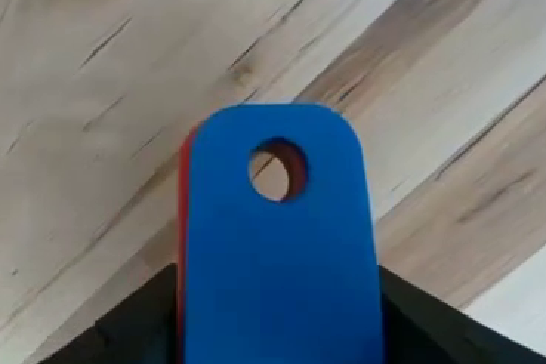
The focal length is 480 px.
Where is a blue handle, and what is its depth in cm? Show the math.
Position in the image: (274, 259)
Edges: (178, 284), (379, 284)
Size in pixels = 379 - 178 = 201 px
Actual size: about 3.5 cm
Distance from the camera = focal length * actual size / size in pixels = 480 * 3.5 / 201 = 8.4 cm
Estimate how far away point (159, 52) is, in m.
0.128
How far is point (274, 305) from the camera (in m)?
0.080
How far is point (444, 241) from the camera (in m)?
0.147
